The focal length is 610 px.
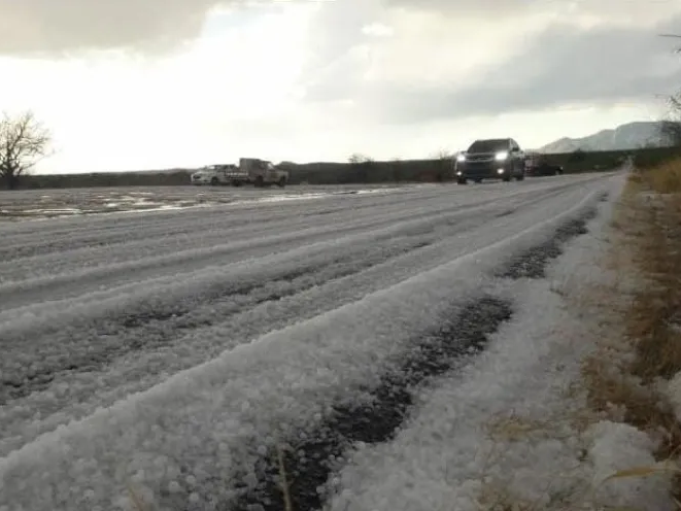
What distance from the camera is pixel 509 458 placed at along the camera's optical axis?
50.9 inches

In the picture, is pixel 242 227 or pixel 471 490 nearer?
pixel 471 490

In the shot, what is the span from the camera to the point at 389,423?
1479 mm

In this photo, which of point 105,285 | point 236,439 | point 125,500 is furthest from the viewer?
point 105,285

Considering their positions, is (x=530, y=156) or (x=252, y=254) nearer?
(x=252, y=254)

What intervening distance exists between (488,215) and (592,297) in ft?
12.7

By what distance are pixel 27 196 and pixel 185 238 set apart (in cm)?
1454

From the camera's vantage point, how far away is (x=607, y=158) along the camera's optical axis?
53.0 metres

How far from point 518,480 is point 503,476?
3 centimetres

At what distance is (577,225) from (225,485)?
504cm

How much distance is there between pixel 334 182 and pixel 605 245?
103 ft

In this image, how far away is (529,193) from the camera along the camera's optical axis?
10808 millimetres

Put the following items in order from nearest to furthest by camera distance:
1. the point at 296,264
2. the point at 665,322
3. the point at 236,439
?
the point at 236,439 < the point at 665,322 < the point at 296,264

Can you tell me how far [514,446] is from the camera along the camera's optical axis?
4.44 ft

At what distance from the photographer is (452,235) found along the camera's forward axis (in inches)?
190

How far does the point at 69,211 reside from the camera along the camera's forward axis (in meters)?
9.00

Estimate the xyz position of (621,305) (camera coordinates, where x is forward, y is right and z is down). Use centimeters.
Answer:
(254, 118, 21)

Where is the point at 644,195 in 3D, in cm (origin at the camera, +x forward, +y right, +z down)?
(925, 462, -92)

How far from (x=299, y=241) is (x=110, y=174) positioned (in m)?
59.5

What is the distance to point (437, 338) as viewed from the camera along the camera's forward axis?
6.98ft

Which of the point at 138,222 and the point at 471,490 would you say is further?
the point at 138,222

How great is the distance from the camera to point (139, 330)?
6.87ft

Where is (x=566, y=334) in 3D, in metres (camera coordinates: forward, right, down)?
(2.19, 0.81, 0.28)
